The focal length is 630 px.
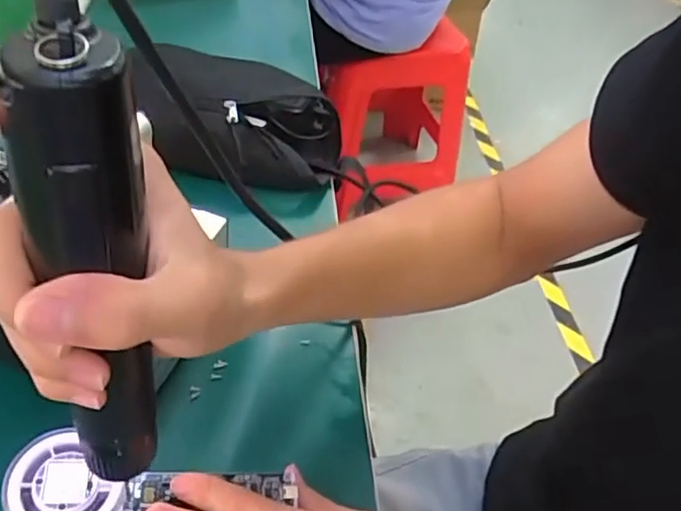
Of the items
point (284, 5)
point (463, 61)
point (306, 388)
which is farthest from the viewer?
point (463, 61)

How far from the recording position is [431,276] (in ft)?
1.225

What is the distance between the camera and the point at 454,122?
157.5 cm

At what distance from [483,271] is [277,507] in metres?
0.193

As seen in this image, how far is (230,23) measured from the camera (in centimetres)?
100.0

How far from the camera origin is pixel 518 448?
0.572 m

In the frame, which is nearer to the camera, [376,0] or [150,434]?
[150,434]

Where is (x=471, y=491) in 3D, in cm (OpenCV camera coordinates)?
(11.0, 20.2, 55.5)

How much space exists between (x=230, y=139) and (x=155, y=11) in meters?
0.470

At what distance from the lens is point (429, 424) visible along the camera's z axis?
1.336 metres

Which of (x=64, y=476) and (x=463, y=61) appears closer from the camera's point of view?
(x=64, y=476)

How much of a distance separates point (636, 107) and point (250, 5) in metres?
0.807

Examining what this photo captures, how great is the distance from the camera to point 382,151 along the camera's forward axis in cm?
207.4

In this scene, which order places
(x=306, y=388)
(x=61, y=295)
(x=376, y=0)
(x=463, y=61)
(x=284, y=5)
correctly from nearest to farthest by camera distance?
1. (x=61, y=295)
2. (x=306, y=388)
3. (x=284, y=5)
4. (x=376, y=0)
5. (x=463, y=61)

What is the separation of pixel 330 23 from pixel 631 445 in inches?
44.74

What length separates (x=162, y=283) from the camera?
194 millimetres

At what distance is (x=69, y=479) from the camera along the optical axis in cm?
30.6

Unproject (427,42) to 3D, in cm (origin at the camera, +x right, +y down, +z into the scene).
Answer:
(19.1, -47.4, 139.1)

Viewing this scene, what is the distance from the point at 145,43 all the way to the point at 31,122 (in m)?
0.100

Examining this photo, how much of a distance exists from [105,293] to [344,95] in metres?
1.374

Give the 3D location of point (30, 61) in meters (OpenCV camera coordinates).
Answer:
(-0.078, -0.049, 0.150)

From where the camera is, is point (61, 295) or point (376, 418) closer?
point (61, 295)

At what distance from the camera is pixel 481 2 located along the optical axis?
1.897 m
